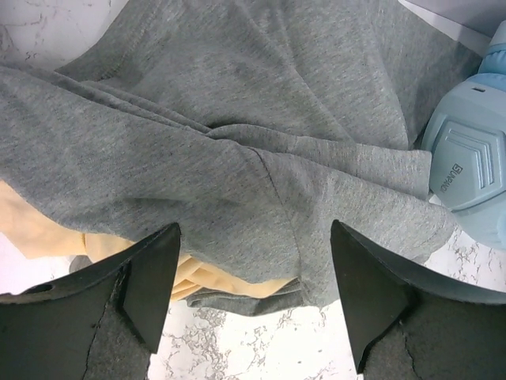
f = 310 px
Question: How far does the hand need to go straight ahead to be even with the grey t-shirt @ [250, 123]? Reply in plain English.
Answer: Measured along the approach axis, the fingertips are short of the grey t-shirt @ [250, 123] by 60 mm.

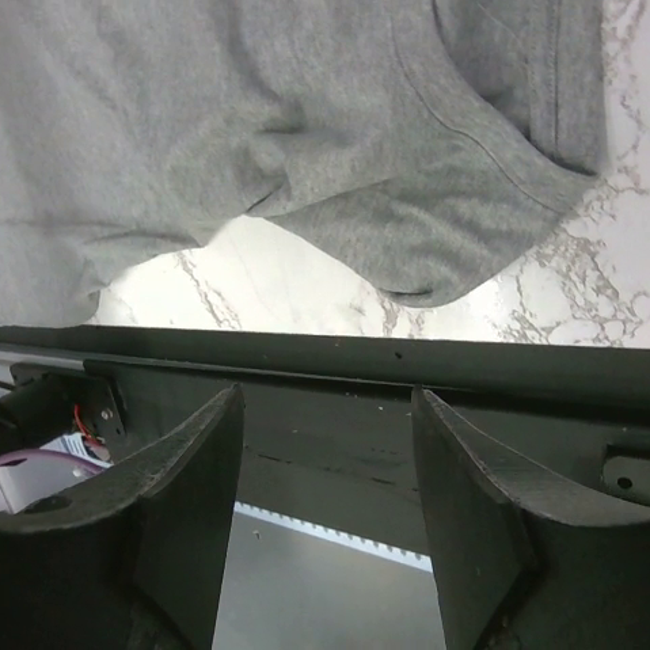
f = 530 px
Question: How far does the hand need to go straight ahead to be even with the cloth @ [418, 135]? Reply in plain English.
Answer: Measured along the approach axis, the fingertips are short of the cloth @ [418, 135] by 129 mm.

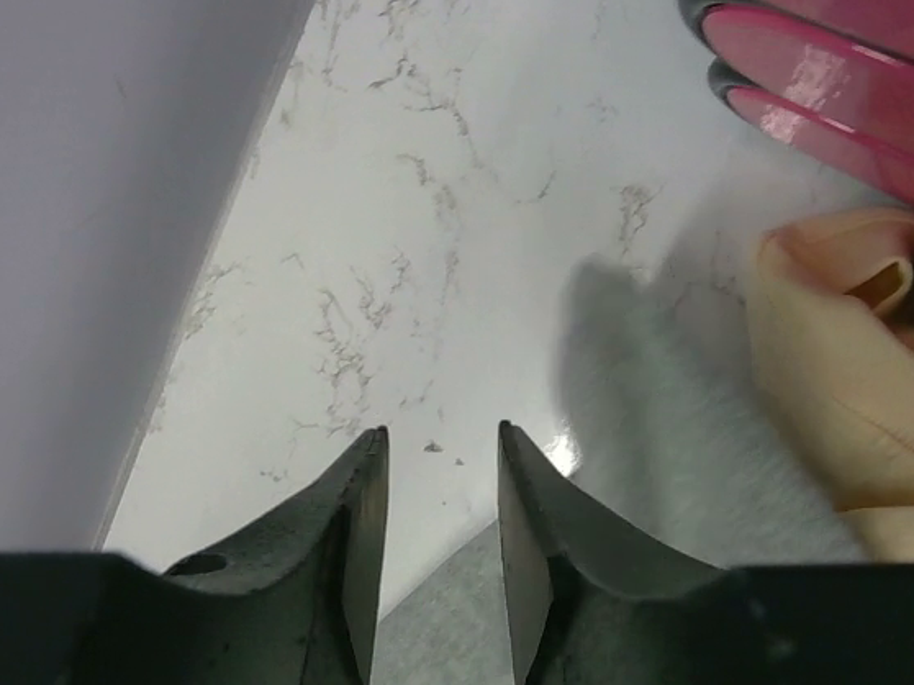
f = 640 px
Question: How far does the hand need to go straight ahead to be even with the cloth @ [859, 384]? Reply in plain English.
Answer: Measured along the approach axis, the fingertips are short of the cloth @ [859, 384] by 32 mm.

